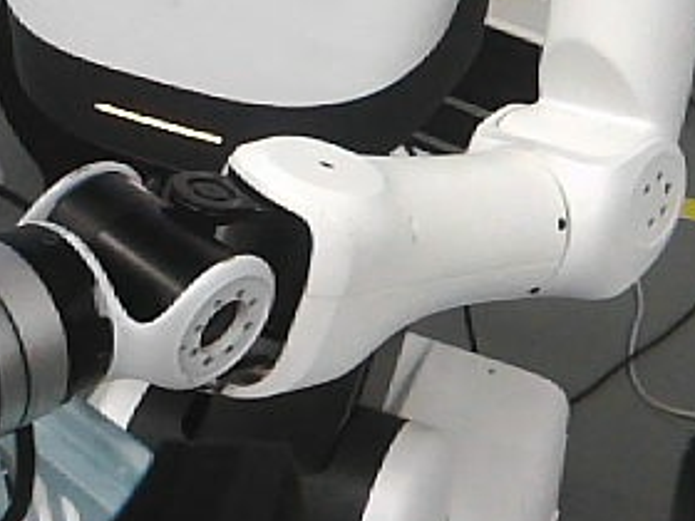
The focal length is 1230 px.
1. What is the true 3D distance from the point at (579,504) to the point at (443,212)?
1074mm
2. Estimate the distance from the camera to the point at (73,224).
405mm
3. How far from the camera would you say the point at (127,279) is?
396mm
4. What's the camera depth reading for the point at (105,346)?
394mm
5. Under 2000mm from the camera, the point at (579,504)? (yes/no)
yes
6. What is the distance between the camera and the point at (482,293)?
535mm
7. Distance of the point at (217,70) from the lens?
647mm
